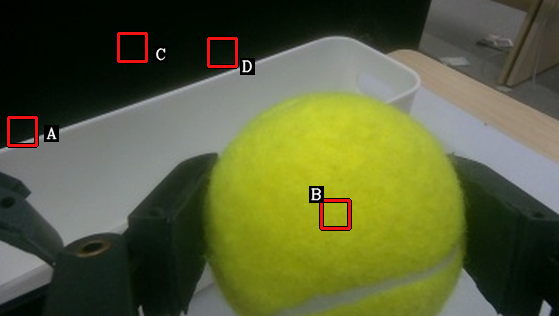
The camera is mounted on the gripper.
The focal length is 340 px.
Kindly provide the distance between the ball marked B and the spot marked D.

1.152 metres

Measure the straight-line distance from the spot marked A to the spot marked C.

0.396 metres

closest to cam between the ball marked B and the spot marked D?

the ball marked B

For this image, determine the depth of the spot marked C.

0.986 metres

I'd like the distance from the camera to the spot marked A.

0.998 metres

